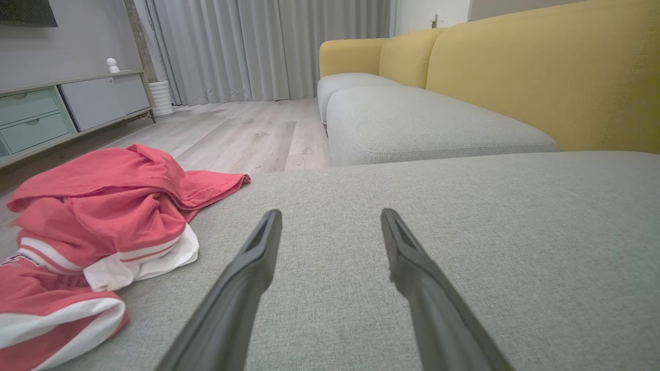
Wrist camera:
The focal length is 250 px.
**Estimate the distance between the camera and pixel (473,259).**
0.216 m

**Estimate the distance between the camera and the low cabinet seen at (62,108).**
1.548 m

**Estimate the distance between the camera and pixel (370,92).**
1.230 m

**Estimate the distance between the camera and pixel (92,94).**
1.765 m

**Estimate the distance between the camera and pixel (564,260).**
0.208 m

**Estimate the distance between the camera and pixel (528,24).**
0.789 m

